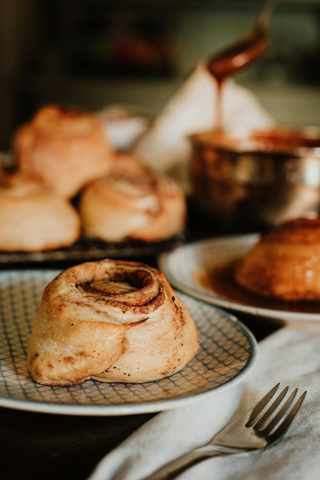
Q: Estimate the camera's range to the fork tine at <288, 419>.
A: 5.7 inches
B: 14.8 inches
C: 9.2 inches
A: B
